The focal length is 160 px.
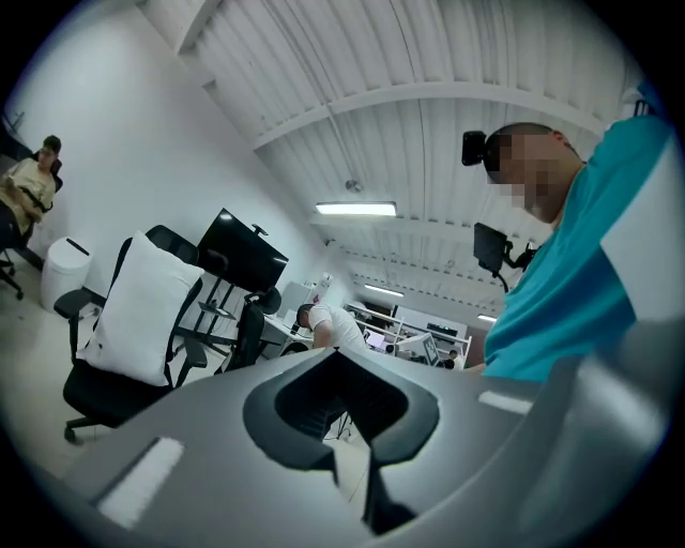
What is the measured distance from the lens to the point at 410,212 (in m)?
2.102

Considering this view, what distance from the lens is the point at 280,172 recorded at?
2.264m

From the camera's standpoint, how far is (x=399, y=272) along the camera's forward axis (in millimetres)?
3720

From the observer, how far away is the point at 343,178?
2.022 meters

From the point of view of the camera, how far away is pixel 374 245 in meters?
3.280

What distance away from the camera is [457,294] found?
3529 mm

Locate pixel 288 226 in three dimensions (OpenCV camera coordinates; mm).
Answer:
(-942, -820, 2742)

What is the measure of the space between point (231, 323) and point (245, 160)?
7.966ft

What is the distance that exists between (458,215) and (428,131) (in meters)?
1.129

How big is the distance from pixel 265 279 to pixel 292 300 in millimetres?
752

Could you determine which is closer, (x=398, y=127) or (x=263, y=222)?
(x=398, y=127)

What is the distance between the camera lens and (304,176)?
7.285 ft

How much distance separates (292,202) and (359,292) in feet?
11.678

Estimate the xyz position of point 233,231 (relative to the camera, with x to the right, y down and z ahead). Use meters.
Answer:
(-1.219, -0.462, 1.611)

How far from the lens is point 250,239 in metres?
1.826

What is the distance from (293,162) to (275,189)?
561 mm

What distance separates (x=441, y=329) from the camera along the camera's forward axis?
4.686m

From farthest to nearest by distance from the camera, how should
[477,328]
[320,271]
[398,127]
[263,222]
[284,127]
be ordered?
1. [477,328]
2. [320,271]
3. [263,222]
4. [284,127]
5. [398,127]

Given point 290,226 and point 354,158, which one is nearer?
point 354,158

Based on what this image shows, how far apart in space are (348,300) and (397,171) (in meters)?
3.986

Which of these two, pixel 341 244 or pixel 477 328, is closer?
pixel 341 244

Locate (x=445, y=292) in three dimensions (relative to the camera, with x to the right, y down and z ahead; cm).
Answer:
(268.1, 52.4, 372.9)

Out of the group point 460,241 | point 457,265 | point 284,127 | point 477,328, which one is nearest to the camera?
point 284,127
